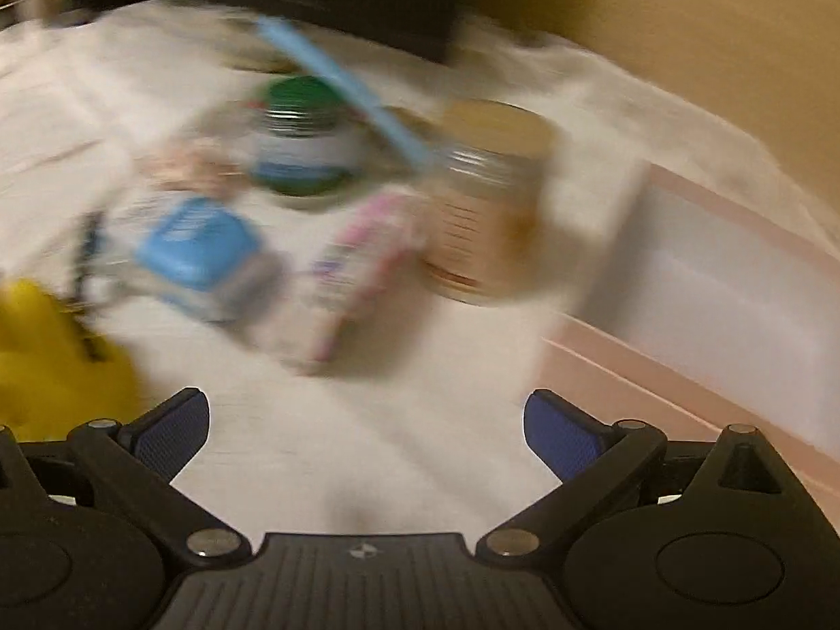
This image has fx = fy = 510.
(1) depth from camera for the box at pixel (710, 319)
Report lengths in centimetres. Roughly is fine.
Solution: Depth: 30 cm.
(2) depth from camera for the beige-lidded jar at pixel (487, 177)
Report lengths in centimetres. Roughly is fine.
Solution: Depth: 25 cm.
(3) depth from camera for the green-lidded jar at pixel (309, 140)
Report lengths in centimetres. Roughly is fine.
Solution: Depth: 33 cm.
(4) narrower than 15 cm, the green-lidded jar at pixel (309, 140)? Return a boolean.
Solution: True
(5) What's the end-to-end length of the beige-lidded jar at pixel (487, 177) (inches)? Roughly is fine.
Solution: It comes to about 5 in.
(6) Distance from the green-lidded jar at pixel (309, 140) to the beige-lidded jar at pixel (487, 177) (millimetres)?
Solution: Approximately 133 mm.
